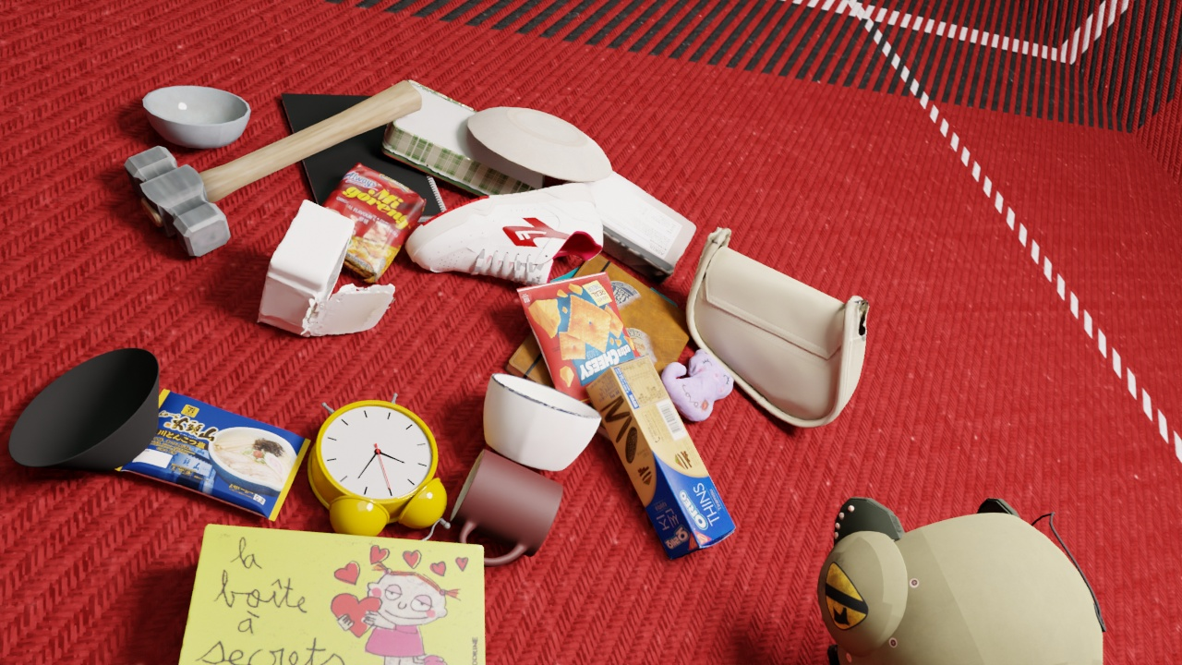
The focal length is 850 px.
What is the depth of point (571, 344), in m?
0.93
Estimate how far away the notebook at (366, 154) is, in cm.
102.5
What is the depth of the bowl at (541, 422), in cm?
83.8
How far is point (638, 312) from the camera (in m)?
1.00
